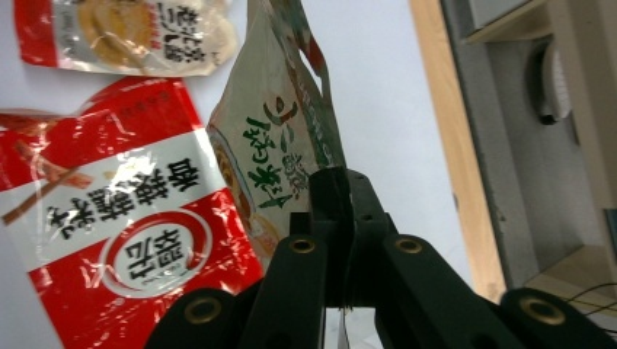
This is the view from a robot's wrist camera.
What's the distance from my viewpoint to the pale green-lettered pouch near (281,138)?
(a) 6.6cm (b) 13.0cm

(b) 13.0cm

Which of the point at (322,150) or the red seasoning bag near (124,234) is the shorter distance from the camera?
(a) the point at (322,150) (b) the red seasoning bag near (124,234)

(a) the point at (322,150)

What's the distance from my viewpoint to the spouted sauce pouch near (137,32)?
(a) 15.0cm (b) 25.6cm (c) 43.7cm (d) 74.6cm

(b) 25.6cm

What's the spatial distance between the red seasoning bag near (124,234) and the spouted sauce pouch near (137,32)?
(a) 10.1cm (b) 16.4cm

(b) 16.4cm

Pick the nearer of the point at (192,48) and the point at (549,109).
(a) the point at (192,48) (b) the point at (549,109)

(a) the point at (192,48)

